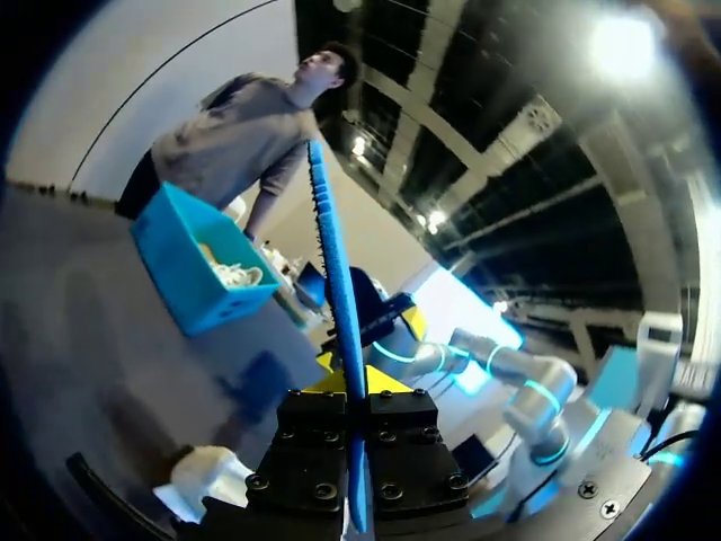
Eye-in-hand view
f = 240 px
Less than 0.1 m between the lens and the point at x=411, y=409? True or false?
true
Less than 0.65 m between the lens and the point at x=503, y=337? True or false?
false
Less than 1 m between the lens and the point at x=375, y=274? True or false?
false
